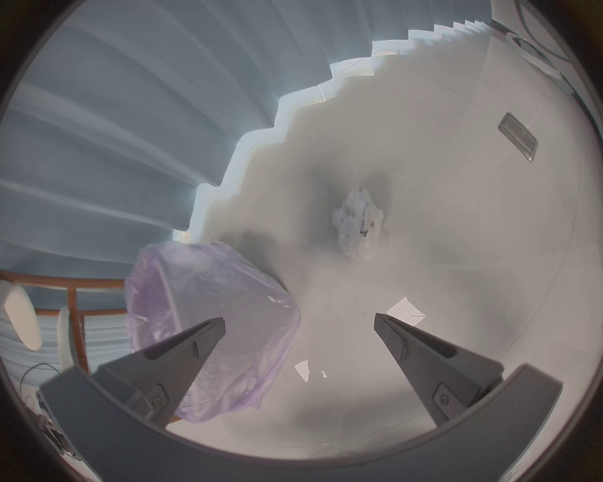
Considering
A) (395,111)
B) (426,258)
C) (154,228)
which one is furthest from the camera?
(154,228)

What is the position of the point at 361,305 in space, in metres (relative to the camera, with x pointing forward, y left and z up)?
(0.265, -0.107, -0.115)

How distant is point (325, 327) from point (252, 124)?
20.58 inches

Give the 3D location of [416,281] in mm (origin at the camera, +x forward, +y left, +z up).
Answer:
(226, -191, -67)

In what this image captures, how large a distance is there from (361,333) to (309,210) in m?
0.258

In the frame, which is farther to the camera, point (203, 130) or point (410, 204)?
point (203, 130)

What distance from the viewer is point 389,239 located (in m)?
0.262

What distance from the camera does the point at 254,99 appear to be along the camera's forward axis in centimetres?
29.7

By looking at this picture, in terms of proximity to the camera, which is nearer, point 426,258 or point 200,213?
point 426,258

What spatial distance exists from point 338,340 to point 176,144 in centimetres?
52.8

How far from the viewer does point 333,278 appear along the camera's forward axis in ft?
0.971

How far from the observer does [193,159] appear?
32.2 cm

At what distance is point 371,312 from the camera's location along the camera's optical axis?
255 mm

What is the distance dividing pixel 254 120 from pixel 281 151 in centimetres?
11.4

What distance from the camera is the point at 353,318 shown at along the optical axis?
10.51 inches

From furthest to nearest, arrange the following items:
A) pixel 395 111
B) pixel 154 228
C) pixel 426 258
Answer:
pixel 154 228 > pixel 395 111 > pixel 426 258

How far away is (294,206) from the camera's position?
0.355m

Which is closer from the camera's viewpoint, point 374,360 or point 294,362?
point 374,360

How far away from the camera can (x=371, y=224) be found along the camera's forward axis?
21.2 centimetres

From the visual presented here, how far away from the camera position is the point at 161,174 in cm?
35.1

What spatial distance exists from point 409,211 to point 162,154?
0.501 metres

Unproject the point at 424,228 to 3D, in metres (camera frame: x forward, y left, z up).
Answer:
(0.236, -0.212, 0.022)

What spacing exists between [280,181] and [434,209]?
0.333m
